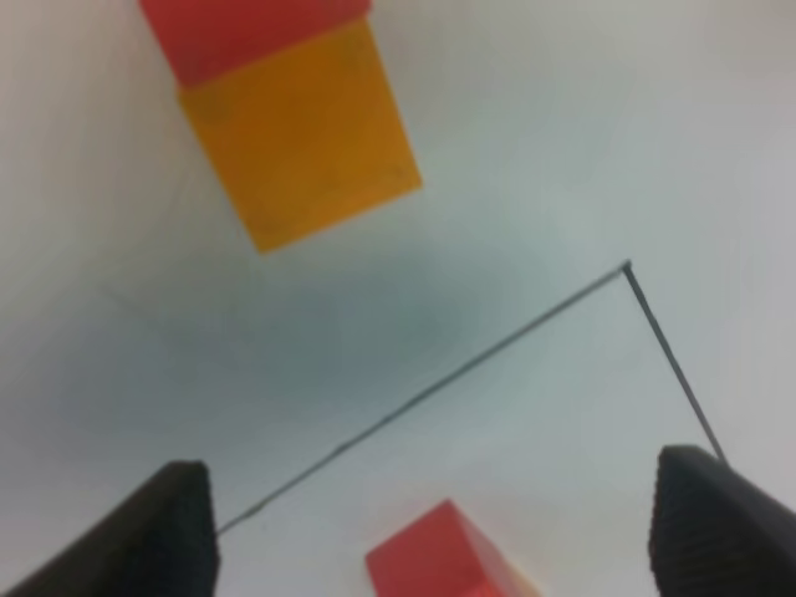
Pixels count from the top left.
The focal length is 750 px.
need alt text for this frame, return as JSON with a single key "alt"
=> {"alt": "Blurry wrist-camera view of red and orange blocks on a pale surface with thin dark lines, dark gripper fingers at the lower corners"}
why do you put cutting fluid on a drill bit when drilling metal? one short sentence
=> It cools and lubricates the bit so it cuts cleaner and lasts longer.
Say how the jaws should travel, in their own frame, to arrive at the red cube at (249, 31). I need it in metres.
=> left by 0.032 m, up by 0.067 m and forward by 0.055 m
Teleop check — nudging the hand 0.03 m forward, would it still be short of the orange cube at (299, 136)?
=> yes
How far should the hand move laterally to line up with the orange cube at (299, 136)? I need it in metres.
=> left by 0.024 m
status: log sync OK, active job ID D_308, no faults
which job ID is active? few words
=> Job ID D_308
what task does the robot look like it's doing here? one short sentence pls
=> It seems to be picking up or stacking colored blocks.
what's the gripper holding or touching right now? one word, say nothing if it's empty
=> Nothing
